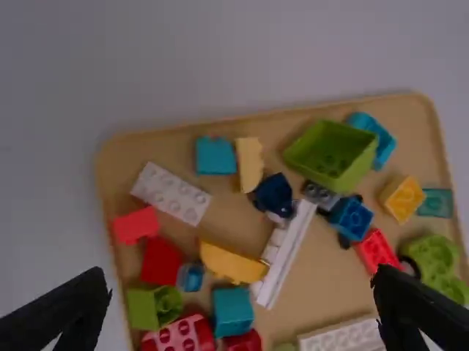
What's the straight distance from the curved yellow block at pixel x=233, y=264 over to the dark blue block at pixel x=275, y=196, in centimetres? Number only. 6.9
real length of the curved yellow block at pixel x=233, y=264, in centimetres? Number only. 5.9
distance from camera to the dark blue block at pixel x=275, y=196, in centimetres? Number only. 25.5
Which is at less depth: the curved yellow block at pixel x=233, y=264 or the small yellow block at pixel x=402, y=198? curved yellow block
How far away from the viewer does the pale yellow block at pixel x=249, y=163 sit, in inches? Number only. 10.0
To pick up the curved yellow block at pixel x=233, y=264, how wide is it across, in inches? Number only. 0.9
